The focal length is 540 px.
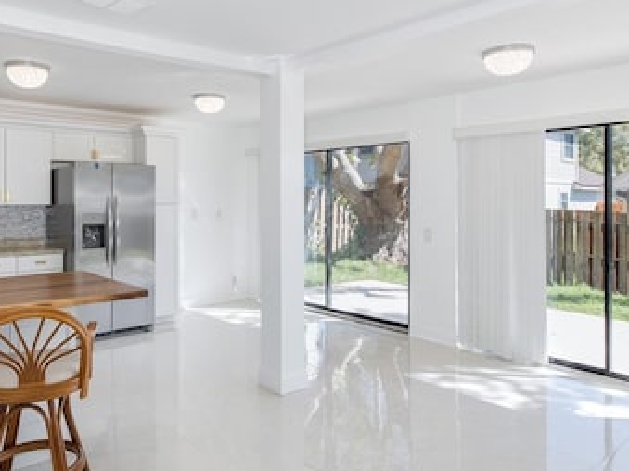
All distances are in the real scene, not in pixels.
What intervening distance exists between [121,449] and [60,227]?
10.1 feet

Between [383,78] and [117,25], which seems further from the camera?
[383,78]

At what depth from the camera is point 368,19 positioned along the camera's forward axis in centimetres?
296

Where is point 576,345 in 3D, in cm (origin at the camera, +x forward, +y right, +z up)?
(498, 212, -90)

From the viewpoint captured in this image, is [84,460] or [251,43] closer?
[84,460]

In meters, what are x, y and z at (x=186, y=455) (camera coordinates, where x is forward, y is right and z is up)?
(2.98, -0.72, -1.21)

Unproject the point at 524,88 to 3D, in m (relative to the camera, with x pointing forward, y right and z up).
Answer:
(4.85, 1.74, 1.28)

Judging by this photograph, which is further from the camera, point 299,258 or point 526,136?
point 526,136

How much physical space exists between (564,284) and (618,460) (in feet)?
6.38

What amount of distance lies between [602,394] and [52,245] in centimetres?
494

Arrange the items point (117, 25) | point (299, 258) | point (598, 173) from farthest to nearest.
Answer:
point (598, 173) → point (299, 258) → point (117, 25)

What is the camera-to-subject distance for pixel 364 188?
20.7ft

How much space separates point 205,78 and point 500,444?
10.7 feet

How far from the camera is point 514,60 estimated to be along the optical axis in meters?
3.50

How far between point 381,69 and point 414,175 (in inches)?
68.1

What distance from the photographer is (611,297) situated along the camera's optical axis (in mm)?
4720

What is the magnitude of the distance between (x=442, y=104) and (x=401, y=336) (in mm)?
2344

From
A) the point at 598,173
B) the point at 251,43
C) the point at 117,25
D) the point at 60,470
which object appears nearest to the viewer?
the point at 60,470

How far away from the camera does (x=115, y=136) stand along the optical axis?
19.1 ft

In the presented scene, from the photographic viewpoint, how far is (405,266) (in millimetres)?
5988

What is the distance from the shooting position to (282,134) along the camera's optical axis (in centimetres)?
381

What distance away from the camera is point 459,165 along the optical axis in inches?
210

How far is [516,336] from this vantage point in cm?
505
